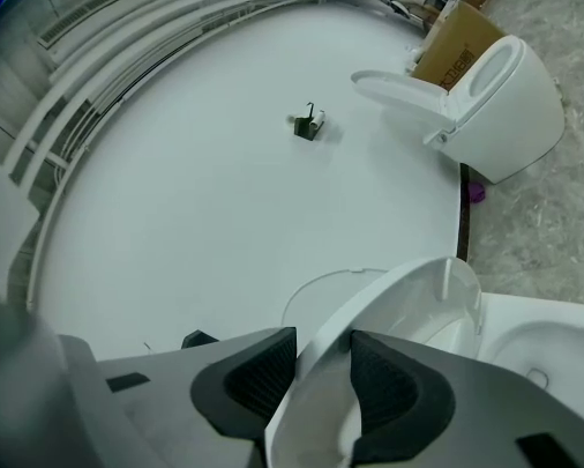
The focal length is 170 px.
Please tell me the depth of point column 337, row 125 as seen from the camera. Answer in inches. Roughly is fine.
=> 34
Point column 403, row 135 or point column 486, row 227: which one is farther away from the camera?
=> point column 403, row 135
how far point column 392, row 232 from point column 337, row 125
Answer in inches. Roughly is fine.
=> 26
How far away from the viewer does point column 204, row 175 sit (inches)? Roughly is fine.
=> 31
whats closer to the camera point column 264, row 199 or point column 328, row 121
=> point column 264, row 199
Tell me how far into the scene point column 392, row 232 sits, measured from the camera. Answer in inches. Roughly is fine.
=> 28
